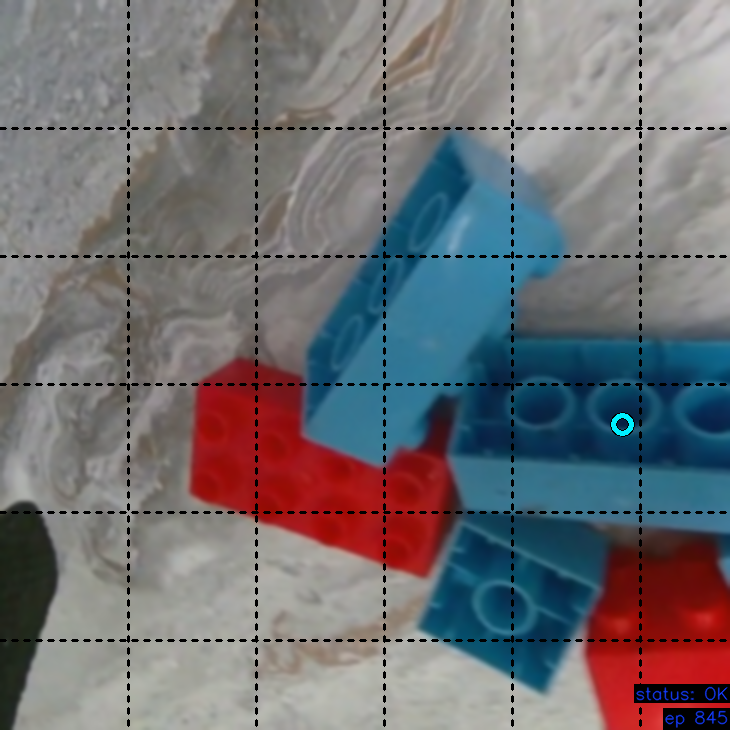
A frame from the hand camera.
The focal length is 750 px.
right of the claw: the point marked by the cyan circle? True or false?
true
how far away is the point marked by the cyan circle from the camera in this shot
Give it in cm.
The point marked by the cyan circle sits about 14.8 cm away.
